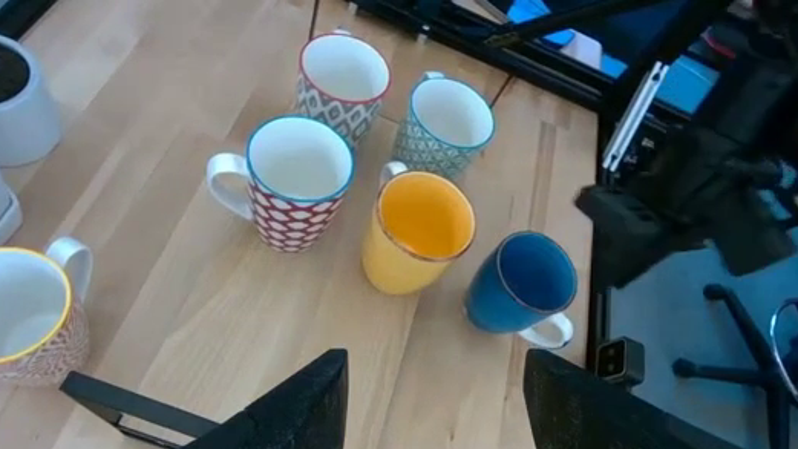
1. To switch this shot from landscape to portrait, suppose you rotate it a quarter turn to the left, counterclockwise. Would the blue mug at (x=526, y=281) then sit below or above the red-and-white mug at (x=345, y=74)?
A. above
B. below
A.
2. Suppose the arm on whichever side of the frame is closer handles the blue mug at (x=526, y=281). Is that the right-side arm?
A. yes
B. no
A.
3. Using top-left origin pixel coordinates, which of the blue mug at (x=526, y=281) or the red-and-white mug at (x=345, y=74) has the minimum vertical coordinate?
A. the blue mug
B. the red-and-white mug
B.
